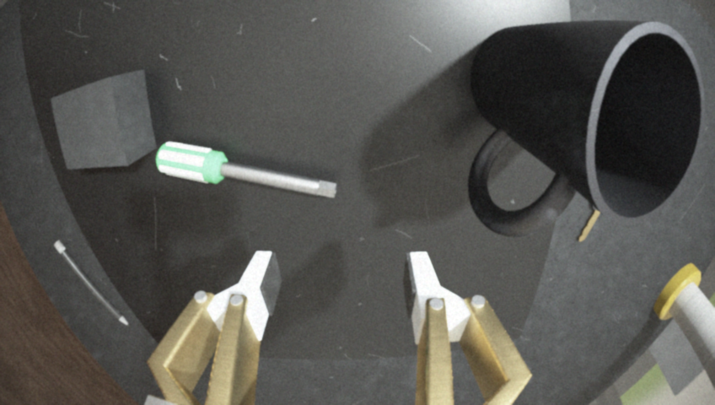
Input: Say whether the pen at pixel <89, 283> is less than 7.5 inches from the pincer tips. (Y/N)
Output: N
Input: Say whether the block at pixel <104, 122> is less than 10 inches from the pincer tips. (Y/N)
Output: Y
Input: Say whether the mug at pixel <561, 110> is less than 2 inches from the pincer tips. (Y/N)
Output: N
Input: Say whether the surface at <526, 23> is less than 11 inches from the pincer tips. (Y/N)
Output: Y
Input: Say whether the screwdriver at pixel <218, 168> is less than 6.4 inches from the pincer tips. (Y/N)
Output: Y
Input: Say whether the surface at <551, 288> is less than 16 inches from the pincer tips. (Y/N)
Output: Y
